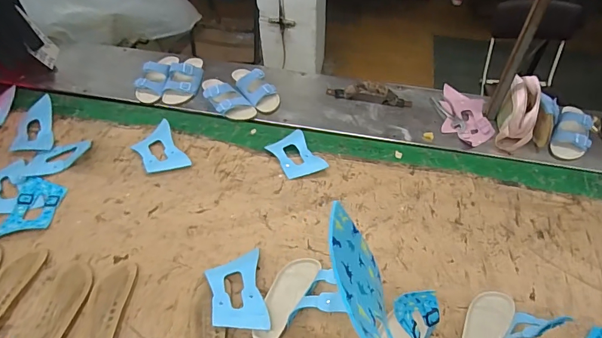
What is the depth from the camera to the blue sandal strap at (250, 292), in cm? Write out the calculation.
Edges: (254, 248), (266, 330)
Actual size across the line of sight ≈ 17.9 cm
Size in the image = sqrt((266 - 254)^2 + (330 - 248)^2) = 83 px
Focal length ≈ 380 px
Depth = focal length * actual size / size in the image = 380 * 17.9 / 83 = 82.0 cm
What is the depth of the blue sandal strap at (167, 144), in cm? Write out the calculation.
Edges: (162, 119), (189, 166)
Actual size across the line of sight ≈ 15.5 cm
Size in the image = sqrt((189 - 162)^2 + (166 - 119)^2) = 54 px
Depth = focal length * actual size / size in the image = 380 * 15.5 / 54 = 109.1 cm
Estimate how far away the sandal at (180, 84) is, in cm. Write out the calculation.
Edges: (188, 59), (176, 105)
Actual size across the line of sight ≈ 16.3 cm
Size in the image = sqrt((188 - 176)^2 + (105 - 59)^2) = 48 px
Depth = focal length * actual size / size in the image = 380 * 16.3 / 48 = 129.0 cm
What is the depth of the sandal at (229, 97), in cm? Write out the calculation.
Edges: (205, 80), (248, 119)
Actual size across the line of sight ≈ 18.9 cm
Size in the image = sqrt((248 - 205)^2 + (119 - 80)^2) = 58 px
Depth = focal length * actual size / size in the image = 380 * 18.9 / 58 = 123.8 cm
